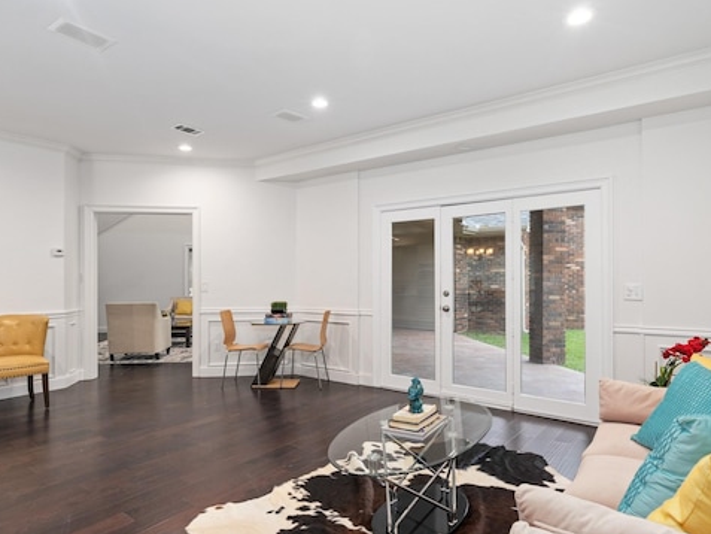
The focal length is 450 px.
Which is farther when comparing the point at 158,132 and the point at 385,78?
the point at 158,132

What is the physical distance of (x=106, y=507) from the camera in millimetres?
2511

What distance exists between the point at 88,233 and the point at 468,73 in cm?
494

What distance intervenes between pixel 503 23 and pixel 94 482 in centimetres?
393

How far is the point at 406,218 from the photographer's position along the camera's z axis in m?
5.34

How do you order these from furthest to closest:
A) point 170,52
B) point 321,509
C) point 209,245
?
1. point 209,245
2. point 170,52
3. point 321,509

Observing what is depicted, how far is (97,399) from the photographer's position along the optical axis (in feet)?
15.9

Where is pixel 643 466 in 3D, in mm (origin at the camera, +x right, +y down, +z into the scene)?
(947, 657, 1487)

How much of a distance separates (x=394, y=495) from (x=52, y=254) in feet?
16.2

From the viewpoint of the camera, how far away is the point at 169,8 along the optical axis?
2.74m

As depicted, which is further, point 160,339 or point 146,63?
point 160,339

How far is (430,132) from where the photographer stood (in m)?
4.65

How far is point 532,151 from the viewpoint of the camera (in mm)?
4446

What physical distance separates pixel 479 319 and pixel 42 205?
5.16m

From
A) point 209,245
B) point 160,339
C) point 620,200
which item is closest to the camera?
point 620,200

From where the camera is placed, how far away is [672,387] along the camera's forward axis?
2.19m

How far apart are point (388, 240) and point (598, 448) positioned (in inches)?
141

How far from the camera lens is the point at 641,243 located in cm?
388

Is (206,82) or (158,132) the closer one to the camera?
(206,82)

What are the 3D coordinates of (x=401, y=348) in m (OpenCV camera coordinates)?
(0.55, 0.97, 5.38)

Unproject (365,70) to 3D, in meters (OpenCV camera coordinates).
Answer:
(0.08, -1.52, 3.56)

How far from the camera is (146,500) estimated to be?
260 cm

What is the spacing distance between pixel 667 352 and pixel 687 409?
1.34 m
